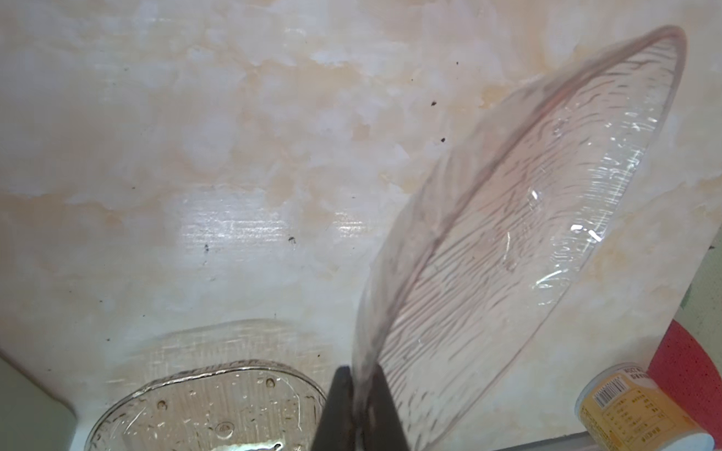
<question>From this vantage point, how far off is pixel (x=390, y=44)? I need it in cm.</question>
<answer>Somewhere near 17.3 centimeters.</answer>
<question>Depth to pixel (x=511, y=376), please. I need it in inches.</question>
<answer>Looks like 12.9 inches.</answer>
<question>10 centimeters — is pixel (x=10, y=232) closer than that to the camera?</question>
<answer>no</answer>
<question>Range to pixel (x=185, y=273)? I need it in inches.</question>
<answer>Looks like 8.0 inches.</answer>
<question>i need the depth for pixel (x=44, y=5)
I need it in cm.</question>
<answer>About 13.3 centimeters.</answer>
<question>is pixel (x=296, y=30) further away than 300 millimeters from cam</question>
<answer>no</answer>
